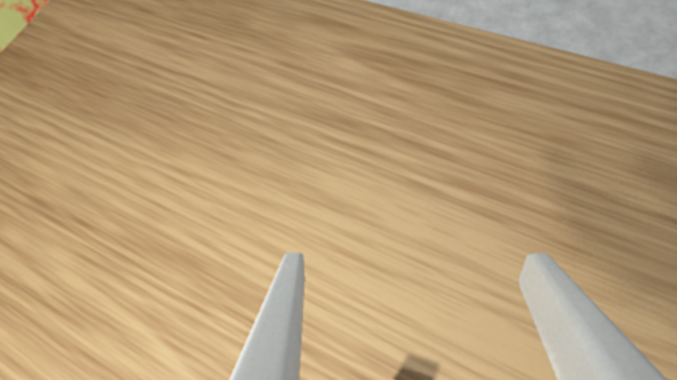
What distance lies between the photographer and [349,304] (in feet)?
1.252

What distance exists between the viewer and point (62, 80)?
1.804ft

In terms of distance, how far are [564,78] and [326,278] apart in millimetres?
297

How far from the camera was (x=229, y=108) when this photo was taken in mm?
494

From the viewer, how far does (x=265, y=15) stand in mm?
550

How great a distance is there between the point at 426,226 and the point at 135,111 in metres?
0.343

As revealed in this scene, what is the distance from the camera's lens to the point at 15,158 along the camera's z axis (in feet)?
1.658

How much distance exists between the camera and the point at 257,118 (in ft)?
1.585

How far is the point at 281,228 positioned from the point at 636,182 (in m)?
0.306

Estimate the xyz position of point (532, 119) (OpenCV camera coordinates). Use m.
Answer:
(0.180, -0.066, 0.437)

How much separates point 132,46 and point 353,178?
33.5 centimetres

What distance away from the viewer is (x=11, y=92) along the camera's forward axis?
553 mm

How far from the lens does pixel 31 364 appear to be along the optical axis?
395 millimetres

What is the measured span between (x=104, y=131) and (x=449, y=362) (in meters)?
0.424

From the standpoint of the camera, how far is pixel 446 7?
64.29 inches

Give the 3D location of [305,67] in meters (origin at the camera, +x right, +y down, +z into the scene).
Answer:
(-0.037, -0.133, 0.505)

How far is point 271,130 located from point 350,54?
0.122 meters

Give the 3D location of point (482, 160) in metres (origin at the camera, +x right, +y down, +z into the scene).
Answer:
(0.131, -0.027, 0.425)
